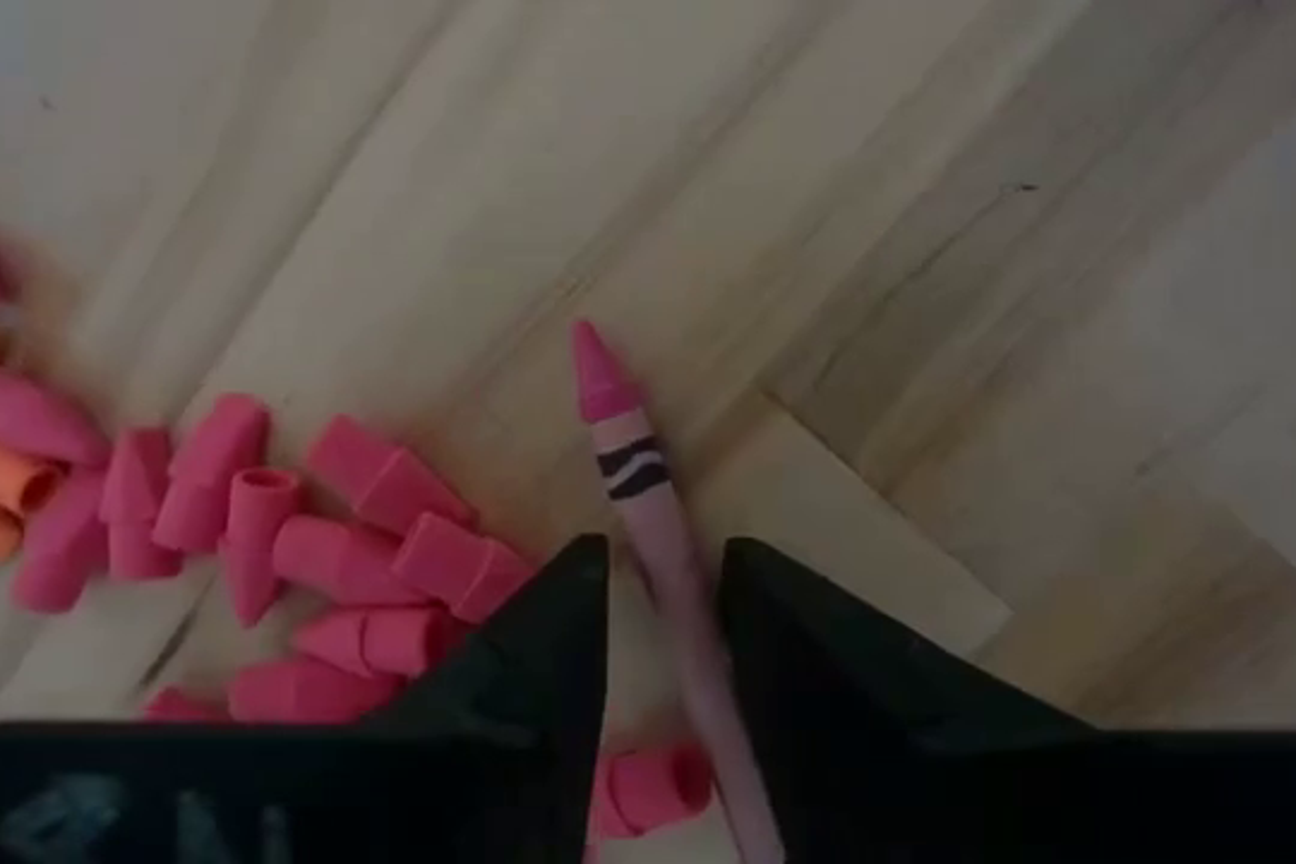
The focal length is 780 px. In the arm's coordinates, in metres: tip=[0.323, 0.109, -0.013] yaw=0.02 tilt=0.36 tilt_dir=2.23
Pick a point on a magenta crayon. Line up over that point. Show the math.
Magenta crayon: at (637, 481)
Spot straight below the gripper: (676, 574)
Offset right in the image ≈ -0.004 m
Offset up in the image ≈ 0.014 m
Image right, in the arm's axes = (cos(yaw), sin(yaw)) = (cos(0.02), sin(0.02)) = (1.000, 0.020)
Image up, in the arm's axes = (-sin(yaw), cos(yaw)) = (-0.020, 1.000)
Move = offset right * image right + offset up * image up = -0.004 * (1.000, 0.020) + 0.014 * (-0.020, 1.000) = (-0.004, 0.014) m
Target = tip + move = (0.323, 0.109) + (-0.004, 0.014) = (0.319, 0.123) m
Distance to move = sqrt((-0.004)^2 + 0.014^2) = 0.015 m
Lined up to begin with (within 0.02 m)? 0.015 < 0.02, so yes
